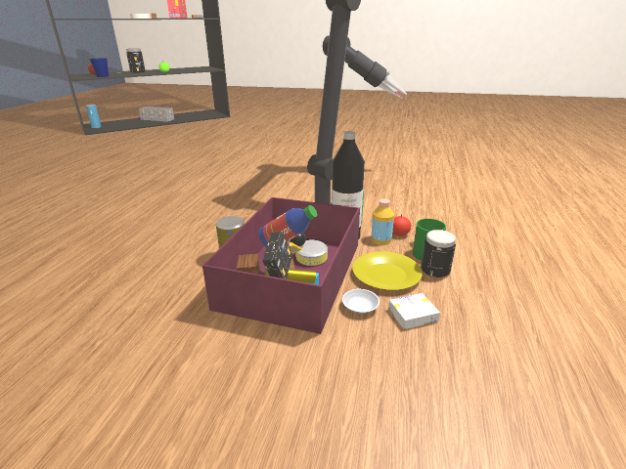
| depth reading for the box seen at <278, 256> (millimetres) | 804 |
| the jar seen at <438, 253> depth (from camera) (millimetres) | 954 |
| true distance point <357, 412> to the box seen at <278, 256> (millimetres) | 327 |
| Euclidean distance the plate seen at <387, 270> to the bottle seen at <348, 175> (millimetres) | 270 |
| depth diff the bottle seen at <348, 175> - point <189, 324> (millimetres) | 206 |
